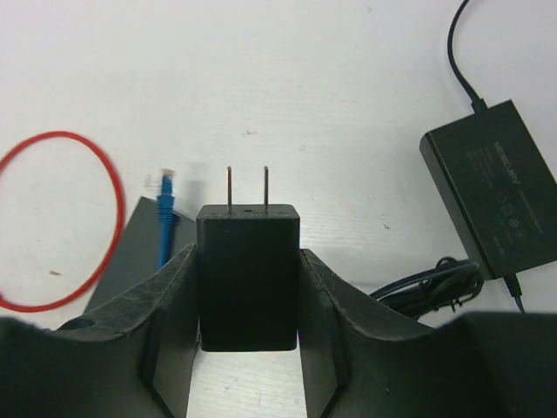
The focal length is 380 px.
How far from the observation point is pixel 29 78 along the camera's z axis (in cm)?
39.1

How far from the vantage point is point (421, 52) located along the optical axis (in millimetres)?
307

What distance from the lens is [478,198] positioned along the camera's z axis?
249 millimetres

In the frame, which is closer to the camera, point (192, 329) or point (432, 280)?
point (192, 329)

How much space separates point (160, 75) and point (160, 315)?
32.6cm

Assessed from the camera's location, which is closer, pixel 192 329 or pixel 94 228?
pixel 192 329

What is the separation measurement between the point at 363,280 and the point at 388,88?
0.506ft

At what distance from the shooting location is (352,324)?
2.88 inches

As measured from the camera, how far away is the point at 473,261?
0.263 meters

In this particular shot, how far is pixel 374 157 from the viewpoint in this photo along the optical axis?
0.303m

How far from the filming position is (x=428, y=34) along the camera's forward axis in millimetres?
308

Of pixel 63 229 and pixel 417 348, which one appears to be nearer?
pixel 417 348

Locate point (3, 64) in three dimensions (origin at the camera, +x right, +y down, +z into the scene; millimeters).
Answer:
(-309, -163, 402)

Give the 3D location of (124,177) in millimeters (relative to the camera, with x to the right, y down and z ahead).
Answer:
(-146, -30, 348)

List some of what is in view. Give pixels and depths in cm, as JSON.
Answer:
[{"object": "black two-prong power plug", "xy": [247, 270], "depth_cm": 13.0}, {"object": "black labelled box", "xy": [504, 187], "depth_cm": 24.7}]

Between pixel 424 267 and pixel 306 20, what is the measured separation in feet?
0.753

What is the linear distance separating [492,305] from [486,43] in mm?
197

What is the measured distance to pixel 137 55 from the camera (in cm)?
36.5
